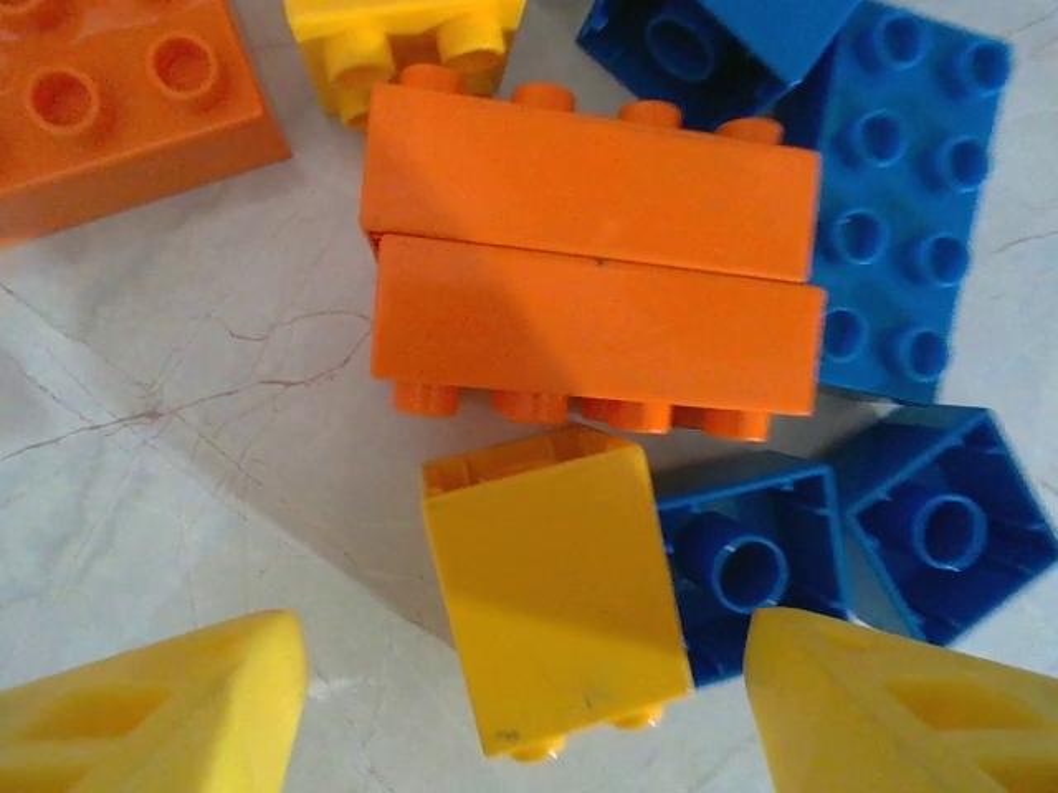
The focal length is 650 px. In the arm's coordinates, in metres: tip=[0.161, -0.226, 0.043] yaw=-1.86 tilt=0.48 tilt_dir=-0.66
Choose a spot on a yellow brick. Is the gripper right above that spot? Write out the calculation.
Yellow brick: pixel (554, 603)
Where the gripper would land: (525, 644)
Error right in the image: about 0.004 m
Error up in the image: about 0.007 m
Image right, in the arm's axes = (cos(yaw), sin(yaw)) = (cos(-1.86), sin(-1.86)) = (-0.285, -0.958)
Image up, in the arm's axes = (-sin(yaw), cos(yaw)) = (0.958, -0.285)
Move = error right * image right + error up * image up = 0.004 * (-0.285, -0.958) + 0.007 * (0.958, -0.285) = (0.006, -0.006) m
Target = tip + move = (0.161, -0.226) + (0.006, -0.006) = (0.167, -0.232) m
Length of the move = sqrt(0.006^2 + (-0.006)^2) = 0.008 m
Lined up (within 0.02 m)? 0.008 < 0.02, so yes
